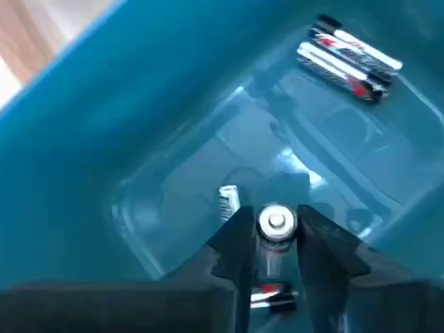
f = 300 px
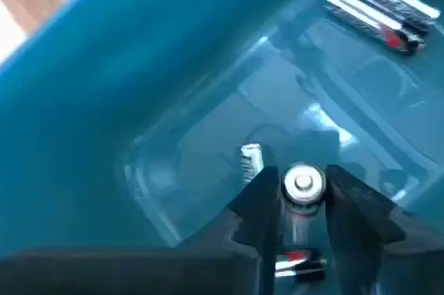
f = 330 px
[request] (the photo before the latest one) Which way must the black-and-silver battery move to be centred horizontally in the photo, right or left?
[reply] Left.
